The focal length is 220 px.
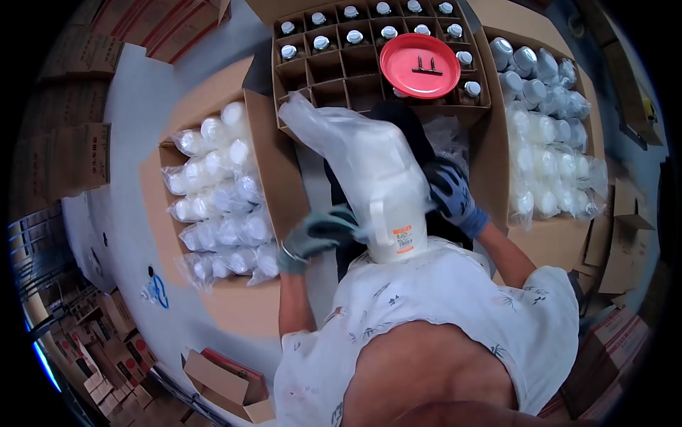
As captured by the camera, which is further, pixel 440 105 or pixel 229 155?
pixel 229 155

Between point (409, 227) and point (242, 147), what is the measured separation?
56.9cm

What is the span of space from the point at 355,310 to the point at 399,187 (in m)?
0.176

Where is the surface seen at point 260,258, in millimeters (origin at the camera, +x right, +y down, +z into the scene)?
(-290, 166, 733)

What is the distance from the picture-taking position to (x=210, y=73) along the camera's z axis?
29.37 inches

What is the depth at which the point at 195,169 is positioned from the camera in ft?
2.282

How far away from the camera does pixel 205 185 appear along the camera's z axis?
2.388 feet

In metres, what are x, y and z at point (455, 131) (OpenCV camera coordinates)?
(0.392, -0.275, 0.636)

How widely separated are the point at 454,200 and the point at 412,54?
1.625 feet

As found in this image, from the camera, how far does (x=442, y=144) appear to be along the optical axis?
66.8 centimetres

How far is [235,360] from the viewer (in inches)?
53.58

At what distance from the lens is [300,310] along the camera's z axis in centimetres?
36.6

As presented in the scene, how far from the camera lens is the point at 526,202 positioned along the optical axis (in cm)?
49.7

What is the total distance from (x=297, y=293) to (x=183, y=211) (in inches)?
28.08

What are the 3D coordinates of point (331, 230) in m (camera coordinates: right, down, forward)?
(-0.015, 0.028, 0.328)

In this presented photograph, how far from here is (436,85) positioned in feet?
1.685

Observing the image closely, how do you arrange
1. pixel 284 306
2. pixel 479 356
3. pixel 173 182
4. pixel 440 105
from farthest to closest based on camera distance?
pixel 173 182 > pixel 440 105 > pixel 284 306 > pixel 479 356

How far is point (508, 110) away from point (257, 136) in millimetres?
794

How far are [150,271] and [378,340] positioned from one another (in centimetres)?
217.4

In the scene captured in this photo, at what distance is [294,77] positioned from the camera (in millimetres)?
658

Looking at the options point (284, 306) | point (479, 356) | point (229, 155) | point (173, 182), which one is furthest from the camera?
point (173, 182)

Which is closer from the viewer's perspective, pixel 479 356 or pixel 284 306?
pixel 479 356
